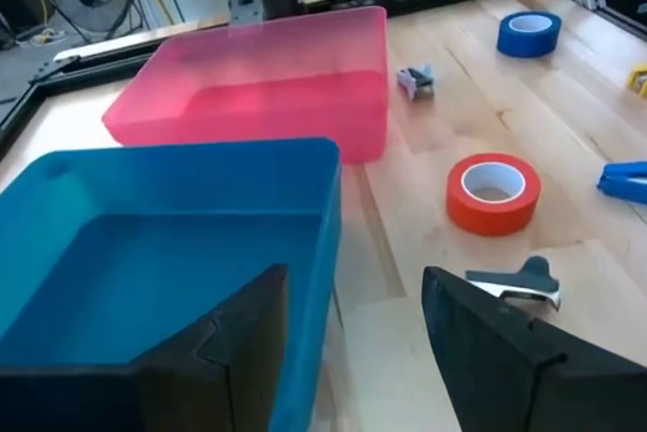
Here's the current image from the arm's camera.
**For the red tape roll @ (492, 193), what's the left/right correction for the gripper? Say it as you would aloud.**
Right eleven centimetres

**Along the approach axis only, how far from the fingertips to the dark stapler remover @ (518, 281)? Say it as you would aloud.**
Ten centimetres

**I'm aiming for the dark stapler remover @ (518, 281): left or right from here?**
Right

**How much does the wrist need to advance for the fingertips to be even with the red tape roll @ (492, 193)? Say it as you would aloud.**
Eighteen centimetres

